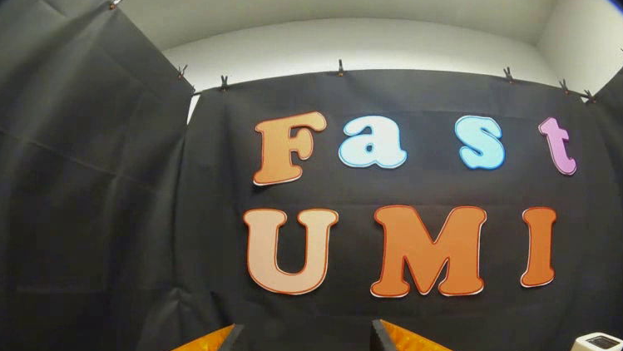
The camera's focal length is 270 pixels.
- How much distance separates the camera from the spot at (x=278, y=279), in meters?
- 0.74 meters or so.
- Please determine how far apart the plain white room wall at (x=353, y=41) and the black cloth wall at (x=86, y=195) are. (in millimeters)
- roughly 2386 millimeters
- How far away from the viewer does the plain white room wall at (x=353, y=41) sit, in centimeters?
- I'd estimate 212 centimeters.
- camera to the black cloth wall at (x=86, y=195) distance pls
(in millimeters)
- Estimated at 494 millimeters.
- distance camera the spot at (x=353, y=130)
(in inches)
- The camera is 37 inches from the spot at (x=353, y=130).
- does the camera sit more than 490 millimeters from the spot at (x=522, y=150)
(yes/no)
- Yes
